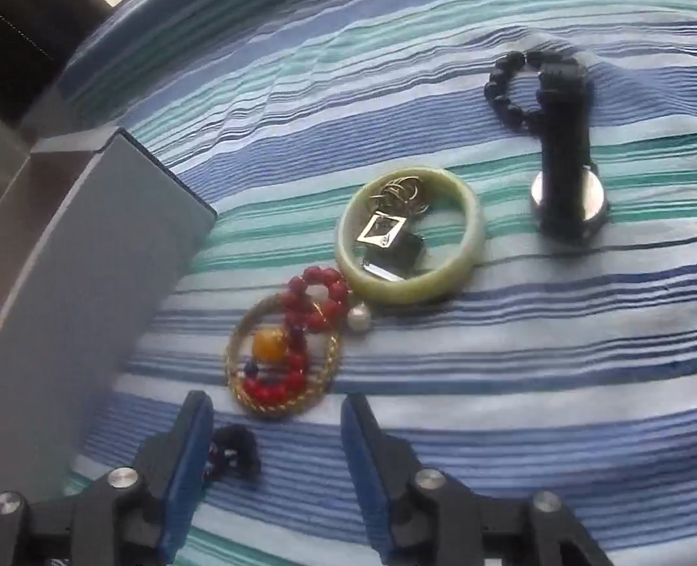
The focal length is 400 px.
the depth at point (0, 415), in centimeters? 16.9 centimeters
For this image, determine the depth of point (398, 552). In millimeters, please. 65 millimeters
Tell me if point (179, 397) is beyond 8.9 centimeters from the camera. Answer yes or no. Yes
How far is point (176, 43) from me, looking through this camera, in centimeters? 47.8 centimeters
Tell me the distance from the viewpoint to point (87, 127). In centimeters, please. 59.1 centimeters
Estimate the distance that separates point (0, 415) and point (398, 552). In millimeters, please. 248 millimeters
